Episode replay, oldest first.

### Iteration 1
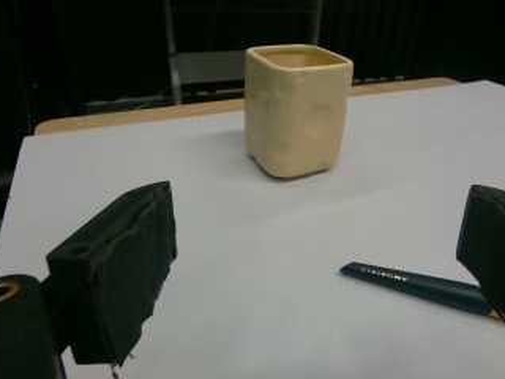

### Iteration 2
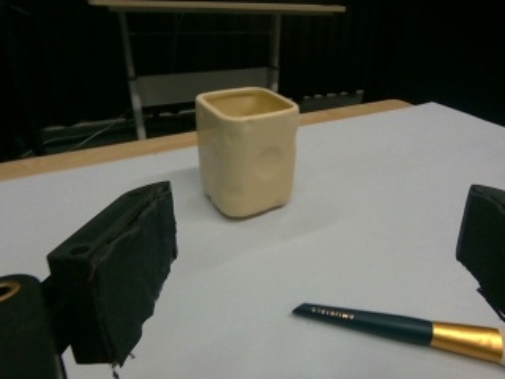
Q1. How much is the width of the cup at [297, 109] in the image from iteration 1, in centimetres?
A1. approx. 9.9 cm

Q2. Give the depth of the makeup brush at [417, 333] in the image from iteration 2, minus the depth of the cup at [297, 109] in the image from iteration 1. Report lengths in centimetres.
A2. -6.0 cm

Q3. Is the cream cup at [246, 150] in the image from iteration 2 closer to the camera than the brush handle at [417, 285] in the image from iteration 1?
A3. no

